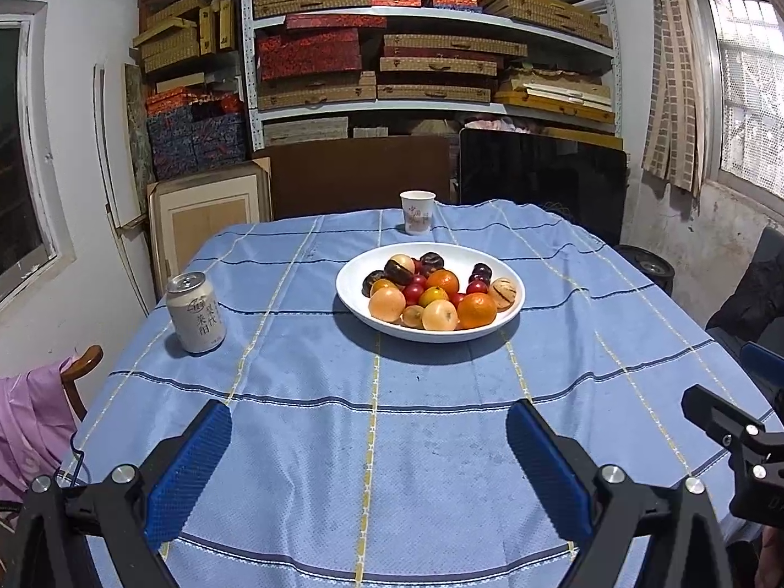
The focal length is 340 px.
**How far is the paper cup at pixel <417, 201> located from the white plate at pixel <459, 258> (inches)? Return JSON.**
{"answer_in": 7.2}

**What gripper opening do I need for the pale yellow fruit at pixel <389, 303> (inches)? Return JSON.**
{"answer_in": 1.6}

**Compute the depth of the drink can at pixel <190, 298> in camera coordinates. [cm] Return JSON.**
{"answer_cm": 35.6}

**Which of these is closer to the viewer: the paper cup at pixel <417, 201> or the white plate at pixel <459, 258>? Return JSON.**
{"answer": "white plate"}

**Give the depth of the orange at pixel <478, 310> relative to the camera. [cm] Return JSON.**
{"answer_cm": 36.3}

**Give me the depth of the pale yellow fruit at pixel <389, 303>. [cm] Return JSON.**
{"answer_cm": 39.4}

